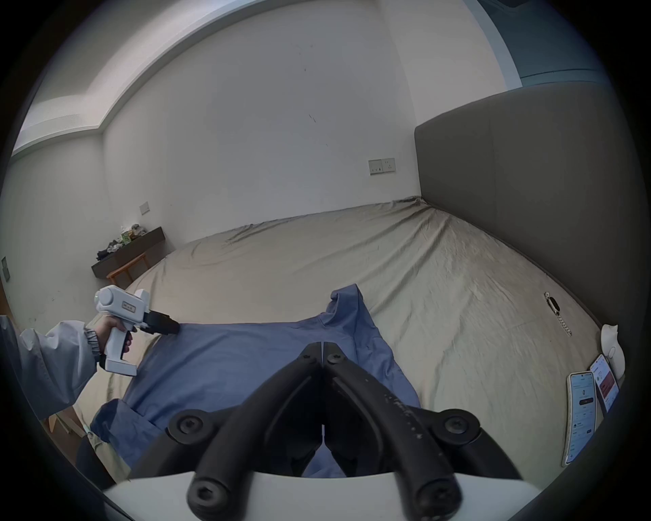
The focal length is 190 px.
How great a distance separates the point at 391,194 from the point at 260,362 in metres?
1.25

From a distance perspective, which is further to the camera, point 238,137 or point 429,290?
point 238,137

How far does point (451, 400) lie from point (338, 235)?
0.71m

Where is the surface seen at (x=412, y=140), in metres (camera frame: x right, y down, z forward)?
(0.577, -0.799, 1.034)

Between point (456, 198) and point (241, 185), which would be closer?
point (456, 198)

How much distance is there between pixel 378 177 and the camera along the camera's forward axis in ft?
3.86

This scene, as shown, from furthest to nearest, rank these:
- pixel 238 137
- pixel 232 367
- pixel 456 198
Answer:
pixel 238 137
pixel 456 198
pixel 232 367

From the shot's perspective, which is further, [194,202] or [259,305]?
[194,202]

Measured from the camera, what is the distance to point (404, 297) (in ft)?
1.26

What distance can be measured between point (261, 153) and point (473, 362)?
1.45 metres

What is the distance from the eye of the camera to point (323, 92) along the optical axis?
0.93 m

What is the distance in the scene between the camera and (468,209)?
64.8 centimetres

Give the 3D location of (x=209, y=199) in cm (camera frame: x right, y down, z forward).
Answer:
(-91.6, -48.5, 129.3)

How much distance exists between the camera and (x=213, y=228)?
1403 millimetres

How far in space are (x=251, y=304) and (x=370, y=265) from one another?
13.37 inches

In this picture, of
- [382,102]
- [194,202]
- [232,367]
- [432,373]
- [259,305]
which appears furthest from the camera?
[194,202]

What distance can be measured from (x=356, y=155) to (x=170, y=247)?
1.88 metres

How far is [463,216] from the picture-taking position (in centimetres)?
69.7

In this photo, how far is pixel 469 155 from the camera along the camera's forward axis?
52.9 centimetres

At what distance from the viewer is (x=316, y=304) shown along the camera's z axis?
1.395 ft

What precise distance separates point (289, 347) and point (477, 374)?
31.4 centimetres

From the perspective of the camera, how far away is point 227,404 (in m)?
0.22

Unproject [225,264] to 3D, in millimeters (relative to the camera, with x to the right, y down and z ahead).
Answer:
(-434, 15, 762)
